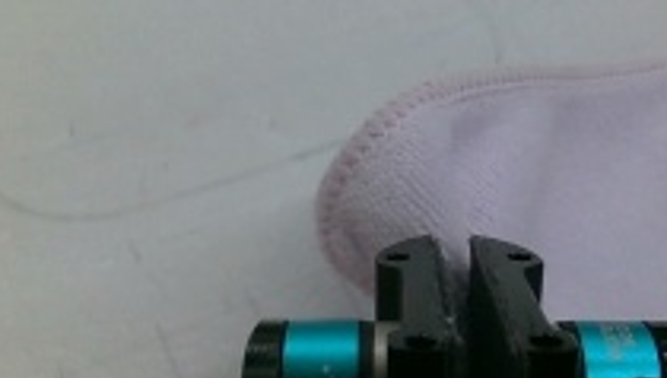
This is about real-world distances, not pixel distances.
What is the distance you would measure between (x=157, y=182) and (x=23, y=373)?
0.168 ft

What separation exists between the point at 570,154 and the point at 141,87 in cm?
11.1

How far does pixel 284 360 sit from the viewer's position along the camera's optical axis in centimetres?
8.2

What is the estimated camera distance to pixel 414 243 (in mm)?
111

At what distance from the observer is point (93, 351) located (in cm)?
13.5

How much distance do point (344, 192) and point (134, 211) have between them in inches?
1.86

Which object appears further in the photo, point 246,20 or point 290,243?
point 246,20

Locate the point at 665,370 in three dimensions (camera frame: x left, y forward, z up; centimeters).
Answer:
(-3.9, 7.6, -2.1)

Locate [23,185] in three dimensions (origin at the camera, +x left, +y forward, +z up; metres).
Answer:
(0.069, 0.159, 0.000)

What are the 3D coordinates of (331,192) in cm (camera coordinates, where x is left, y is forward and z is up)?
(0.0, 15.2, -0.1)

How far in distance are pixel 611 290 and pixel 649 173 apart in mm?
41

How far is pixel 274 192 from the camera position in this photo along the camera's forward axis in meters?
0.163

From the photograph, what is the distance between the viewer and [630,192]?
0.170 meters

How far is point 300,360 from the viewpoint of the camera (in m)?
0.082

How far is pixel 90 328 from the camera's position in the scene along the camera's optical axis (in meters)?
0.138

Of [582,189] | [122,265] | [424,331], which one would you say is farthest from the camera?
[582,189]

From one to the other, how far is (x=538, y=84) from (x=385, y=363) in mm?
128

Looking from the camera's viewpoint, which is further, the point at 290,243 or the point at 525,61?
the point at 525,61

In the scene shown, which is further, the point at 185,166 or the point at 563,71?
the point at 563,71

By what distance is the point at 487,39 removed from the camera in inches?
8.07

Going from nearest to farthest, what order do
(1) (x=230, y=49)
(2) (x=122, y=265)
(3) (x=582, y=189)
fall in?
(2) (x=122, y=265), (3) (x=582, y=189), (1) (x=230, y=49)

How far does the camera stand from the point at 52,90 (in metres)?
0.178

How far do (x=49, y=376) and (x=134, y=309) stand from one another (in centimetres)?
2.0
